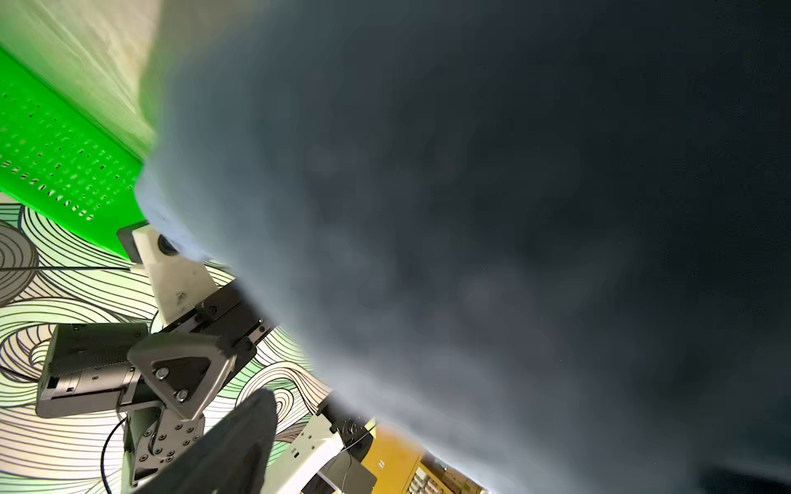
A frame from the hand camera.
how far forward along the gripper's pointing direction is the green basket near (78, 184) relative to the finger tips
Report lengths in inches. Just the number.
9.5
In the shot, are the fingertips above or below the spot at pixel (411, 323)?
below
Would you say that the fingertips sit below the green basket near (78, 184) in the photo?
yes
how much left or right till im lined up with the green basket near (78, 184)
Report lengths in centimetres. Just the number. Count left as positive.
+36.7
